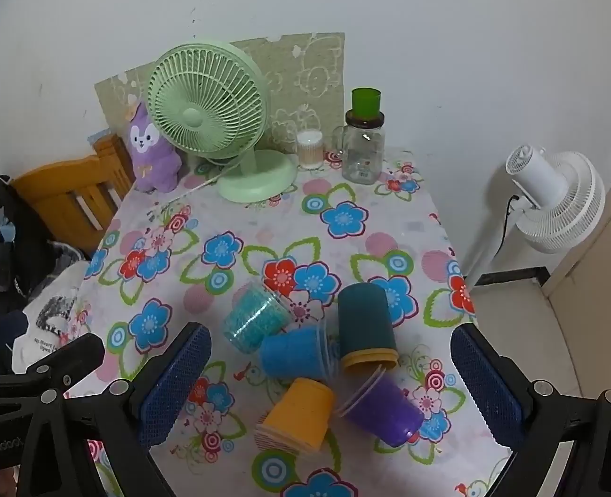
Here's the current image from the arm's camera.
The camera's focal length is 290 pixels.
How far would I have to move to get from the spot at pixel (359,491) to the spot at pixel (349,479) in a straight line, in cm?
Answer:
roughly 1.9 centimetres
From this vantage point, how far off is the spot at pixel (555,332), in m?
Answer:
roughly 0.957 metres
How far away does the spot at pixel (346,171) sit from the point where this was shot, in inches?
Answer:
roughly 22.4 inches
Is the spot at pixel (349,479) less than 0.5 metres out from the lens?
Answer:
yes
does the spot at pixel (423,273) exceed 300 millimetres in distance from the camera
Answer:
yes
